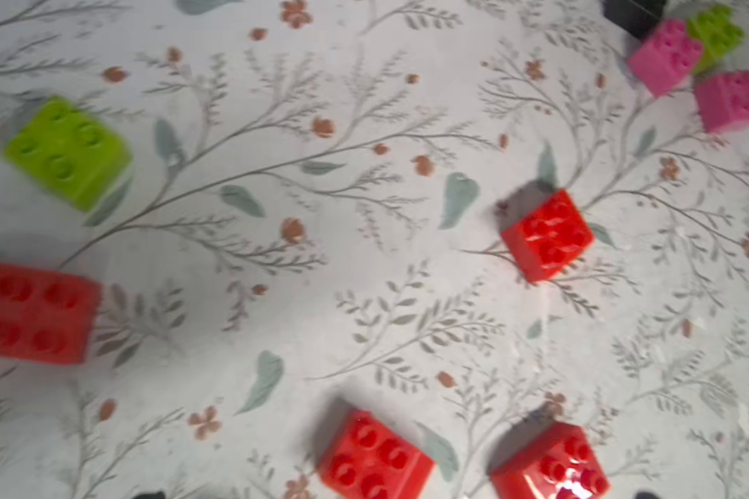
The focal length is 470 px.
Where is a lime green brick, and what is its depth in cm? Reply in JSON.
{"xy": [66, 151], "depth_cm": 19.0}
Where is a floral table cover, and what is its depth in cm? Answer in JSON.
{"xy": [315, 5], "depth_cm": 25.5}
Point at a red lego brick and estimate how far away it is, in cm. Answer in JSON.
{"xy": [24, 312], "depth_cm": 17.6}
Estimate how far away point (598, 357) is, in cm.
26.4
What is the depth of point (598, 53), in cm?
30.5
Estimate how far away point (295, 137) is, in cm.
23.8
